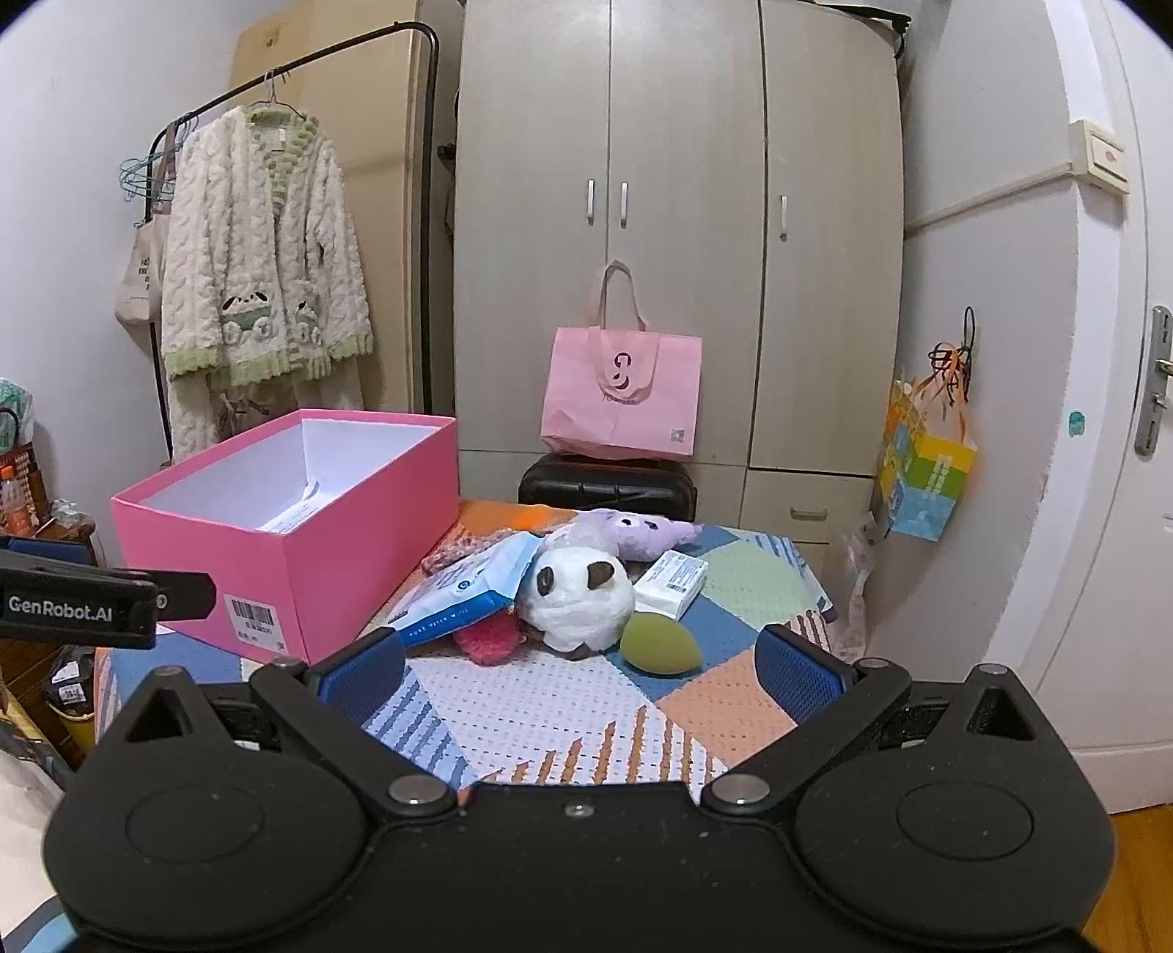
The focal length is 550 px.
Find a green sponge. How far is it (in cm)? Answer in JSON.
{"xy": [657, 643], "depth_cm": 34.4}
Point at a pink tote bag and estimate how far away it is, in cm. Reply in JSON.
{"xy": [621, 391], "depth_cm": 109.0}
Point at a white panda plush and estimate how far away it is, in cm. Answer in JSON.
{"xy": [576, 594], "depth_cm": 34.6}
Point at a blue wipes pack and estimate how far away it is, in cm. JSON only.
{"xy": [482, 583], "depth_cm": 32.8}
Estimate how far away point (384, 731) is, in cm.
28.9
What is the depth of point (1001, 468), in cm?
65.9
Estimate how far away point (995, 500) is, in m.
0.669
